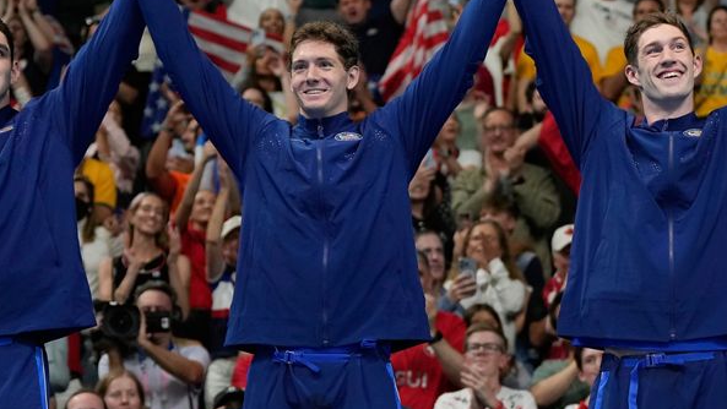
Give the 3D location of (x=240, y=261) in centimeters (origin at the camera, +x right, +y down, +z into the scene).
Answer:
(-38, 18, 1373)

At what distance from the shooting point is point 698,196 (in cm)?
1348

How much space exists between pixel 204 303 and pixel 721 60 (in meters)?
4.78

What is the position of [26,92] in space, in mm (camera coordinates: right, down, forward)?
(-2060, -685, 27224)

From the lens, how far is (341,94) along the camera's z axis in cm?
1397

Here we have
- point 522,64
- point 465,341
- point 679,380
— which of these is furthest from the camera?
point 522,64

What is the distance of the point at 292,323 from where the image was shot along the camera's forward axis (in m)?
13.4

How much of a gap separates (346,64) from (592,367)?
607 centimetres

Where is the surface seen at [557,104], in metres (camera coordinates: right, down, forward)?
(0.62, -0.32, 14.15)

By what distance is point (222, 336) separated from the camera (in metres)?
22.1

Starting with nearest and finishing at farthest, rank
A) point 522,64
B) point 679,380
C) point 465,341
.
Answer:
point 679,380 → point 465,341 → point 522,64

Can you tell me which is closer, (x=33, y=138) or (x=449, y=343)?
(x=33, y=138)

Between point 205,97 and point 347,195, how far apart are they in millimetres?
714

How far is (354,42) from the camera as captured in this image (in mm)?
14155

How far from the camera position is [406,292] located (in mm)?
13506

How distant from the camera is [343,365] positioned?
13.4 meters

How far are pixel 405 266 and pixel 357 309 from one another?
268 millimetres

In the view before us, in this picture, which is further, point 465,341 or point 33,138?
point 465,341

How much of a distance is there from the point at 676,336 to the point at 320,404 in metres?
1.08

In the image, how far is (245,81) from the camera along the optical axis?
25.3m

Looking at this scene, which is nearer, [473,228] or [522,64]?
[473,228]

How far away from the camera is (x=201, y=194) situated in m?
23.1

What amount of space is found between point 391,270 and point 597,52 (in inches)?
531
